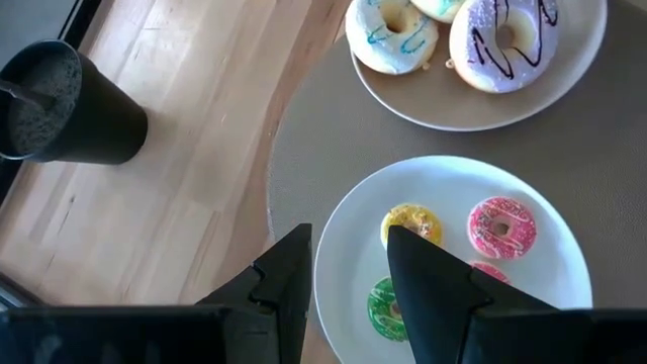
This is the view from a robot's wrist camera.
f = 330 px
Input: Is point column 230, row 101 nearer than 53 cm to the camera or not?
A. Yes B. No
Output: A
Input: How far does point column 492, row 138 lie from the point of view of this shot?
A. 47.6 cm B. 28.3 cm
Output: B
Input: What depth does the camera see point column 43, row 201 at?
A. 39.8 cm B. 82.3 cm C. 170.2 cm D. 19.3 cm
Output: A
Input: Who is nearer to the camera, point column 466, row 226 or point column 309, row 30?
A. point column 309, row 30 B. point column 466, row 226
Output: B
Input: If I'm looking through this camera, how far away is point column 362, row 273?
A. 27.5 cm B. 40.5 cm C. 18.6 cm
Output: A
Input: Camera-to-point column 510, row 145 range?
A. 27.8 cm B. 13.0 cm C. 127.3 cm D. 59.5 cm
Output: A
